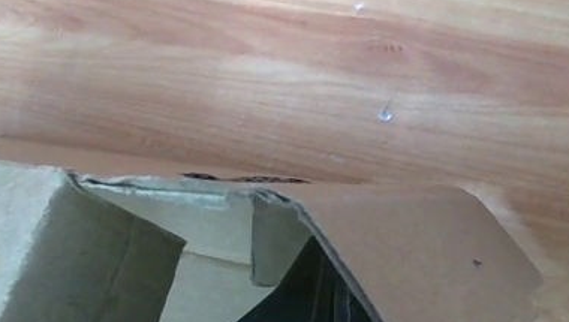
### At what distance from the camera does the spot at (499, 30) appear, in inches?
5.6 inches.

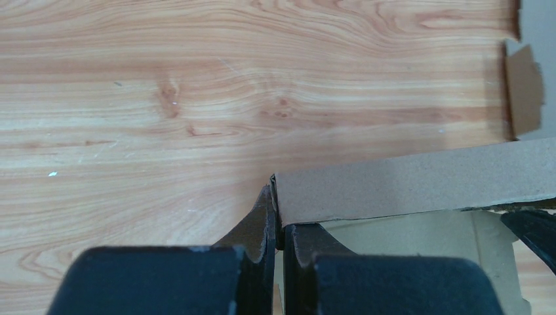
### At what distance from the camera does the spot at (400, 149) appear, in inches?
9.7 inches.

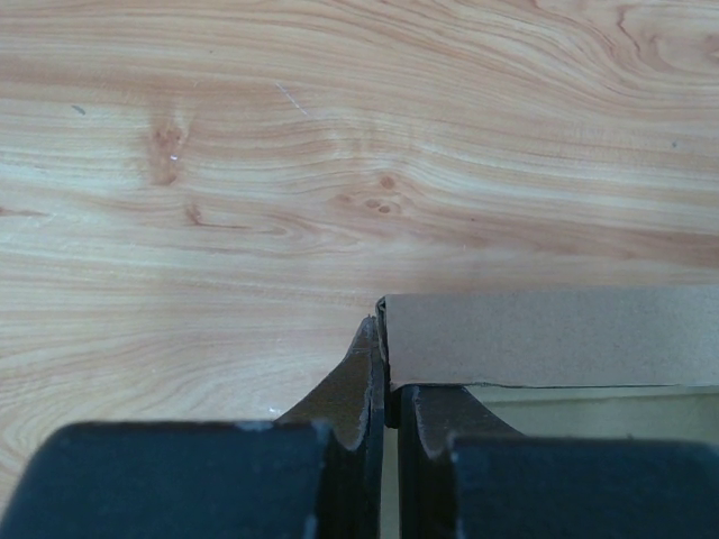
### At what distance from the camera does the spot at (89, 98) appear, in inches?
8.3 inches.

